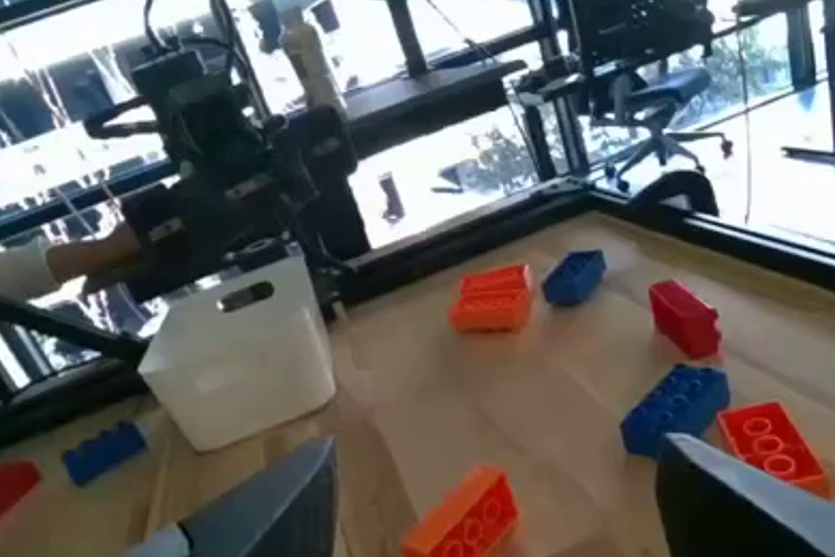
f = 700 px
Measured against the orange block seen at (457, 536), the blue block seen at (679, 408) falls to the right in the image.
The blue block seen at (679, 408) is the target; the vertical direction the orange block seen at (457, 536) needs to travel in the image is up.
